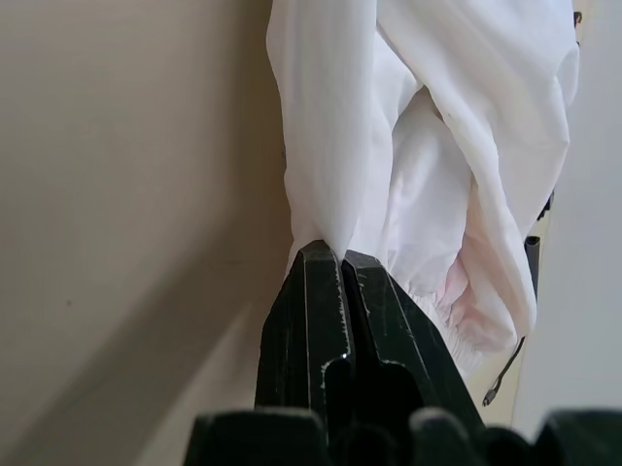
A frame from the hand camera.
Give the depth of point (323,297) relative to the camera. (Unit: centimetres) Reply in plain English.
I'd say 6.8 centimetres.
Give an estimate of the distance between point (358,180) and point (323,297). (Unit: centimetres) Reply in plain English.
I get 2.9 centimetres.
What depth would a depth sensor at the camera report for point (398,176)? (Unit: centimetres) Reply in plain English.
13.2 centimetres or so.
Measure point (398,176) to point (210,54), straight line. (Unit: centimetres) Reply in plain English.
My estimate is 7.2 centimetres.
Depth estimate for point (210,54), please. (Unit: centimetres) Reply in plain English.
It's 9.3 centimetres away.
Along the viewing direction, how far away is point (209,27)? (Unit: centimetres) Reply in plain English.
About 9.2 centimetres from the camera.
From the camera, how far is point (358,180)? (Unit: centimetres) Reply in plain English.
It's roughly 8.3 centimetres from the lens.
Give me the range from the camera to point (180,184). (Unit: centimetres) Reply in plain English.
It's 9.3 centimetres away.
